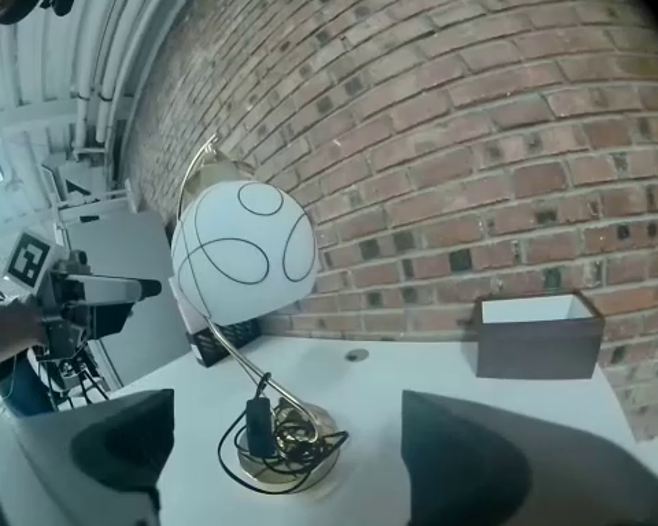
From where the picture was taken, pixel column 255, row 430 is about 6.0 inches away.
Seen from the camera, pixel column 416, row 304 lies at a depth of 17.6 inches.
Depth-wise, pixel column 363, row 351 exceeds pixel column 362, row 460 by 10.9 inches.
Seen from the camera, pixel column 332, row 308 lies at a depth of 22.1 inches.
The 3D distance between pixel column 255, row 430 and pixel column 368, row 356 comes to 13.3 inches.
